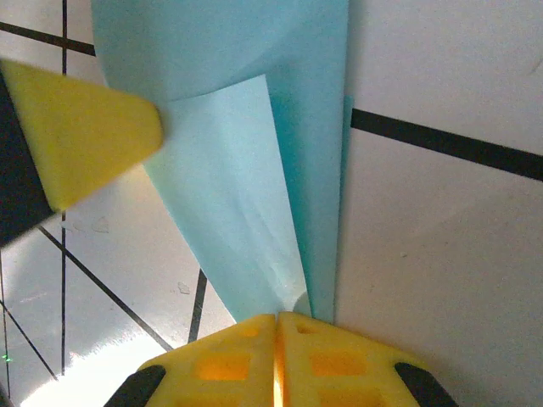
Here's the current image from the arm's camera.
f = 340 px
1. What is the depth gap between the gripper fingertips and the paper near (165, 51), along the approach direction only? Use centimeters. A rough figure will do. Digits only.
5
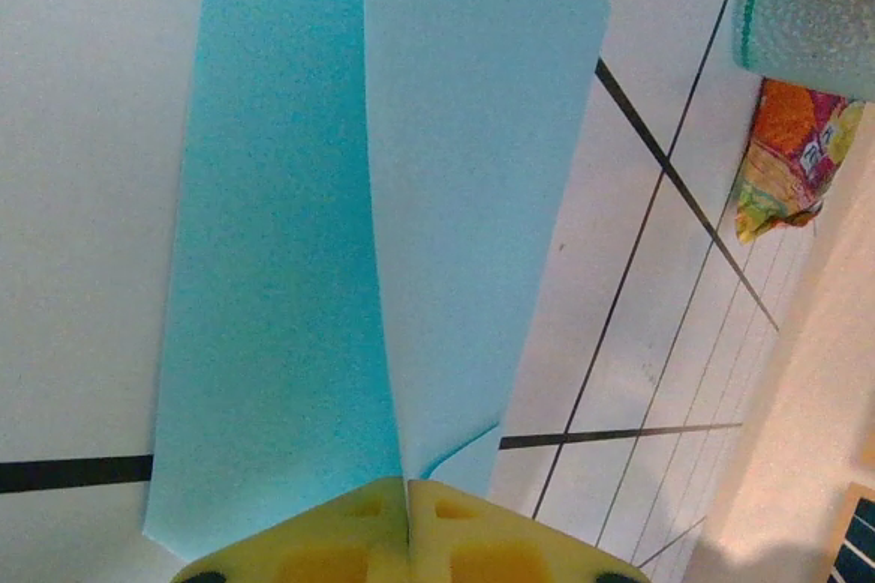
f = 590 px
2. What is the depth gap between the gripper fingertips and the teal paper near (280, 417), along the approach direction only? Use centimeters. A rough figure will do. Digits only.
1
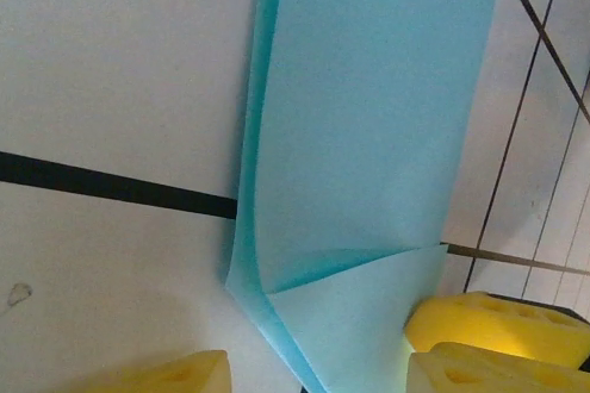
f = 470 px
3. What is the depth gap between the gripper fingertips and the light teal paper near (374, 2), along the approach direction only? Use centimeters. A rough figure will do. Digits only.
5
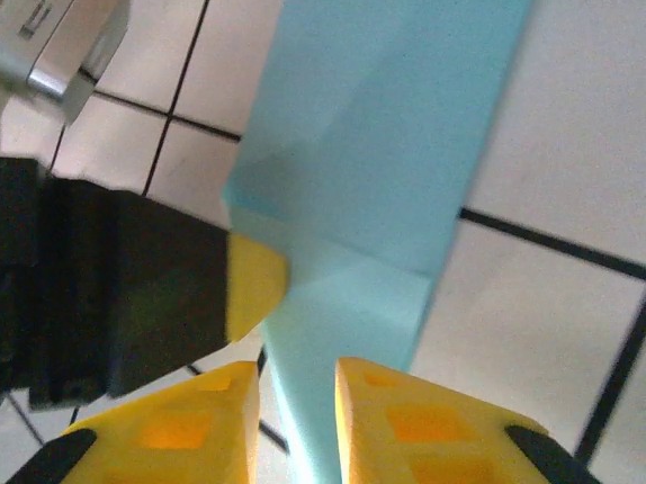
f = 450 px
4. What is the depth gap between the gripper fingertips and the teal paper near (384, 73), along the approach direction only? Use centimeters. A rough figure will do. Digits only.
9
